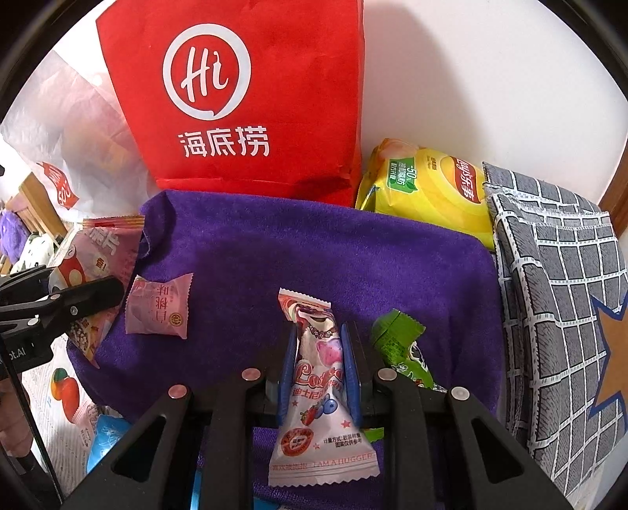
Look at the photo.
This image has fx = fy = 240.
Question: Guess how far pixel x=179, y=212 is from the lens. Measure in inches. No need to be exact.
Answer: Seen from the camera, pixel x=179, y=212 lies at a depth of 9 in.

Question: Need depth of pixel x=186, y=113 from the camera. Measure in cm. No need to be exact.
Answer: Pixel x=186, y=113 is at a depth of 15 cm.

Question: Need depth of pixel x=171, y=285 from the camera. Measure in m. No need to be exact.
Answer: In this image, the depth of pixel x=171, y=285 is roughly 0.17 m.

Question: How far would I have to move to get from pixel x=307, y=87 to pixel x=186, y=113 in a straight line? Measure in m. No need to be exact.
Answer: The distance of pixel x=307, y=87 from pixel x=186, y=113 is about 0.11 m.

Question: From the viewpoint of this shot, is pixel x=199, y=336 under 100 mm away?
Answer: no

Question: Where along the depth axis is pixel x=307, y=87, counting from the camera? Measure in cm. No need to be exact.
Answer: The camera is separated from pixel x=307, y=87 by 12 cm.

